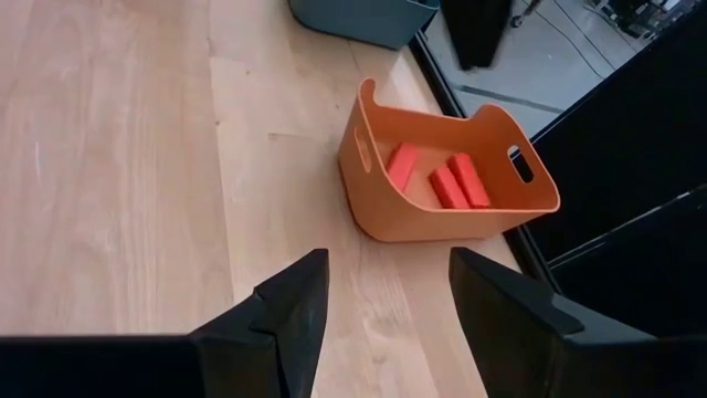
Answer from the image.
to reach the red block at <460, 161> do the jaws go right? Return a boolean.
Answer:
True
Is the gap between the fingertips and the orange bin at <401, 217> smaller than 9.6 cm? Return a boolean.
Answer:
False
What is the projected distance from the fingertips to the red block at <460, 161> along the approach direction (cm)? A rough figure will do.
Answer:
31
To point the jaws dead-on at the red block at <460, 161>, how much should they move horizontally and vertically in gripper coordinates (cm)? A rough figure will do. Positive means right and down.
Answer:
[11, 5]
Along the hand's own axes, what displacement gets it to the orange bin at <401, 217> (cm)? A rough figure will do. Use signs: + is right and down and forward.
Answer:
[2, 5, 16]
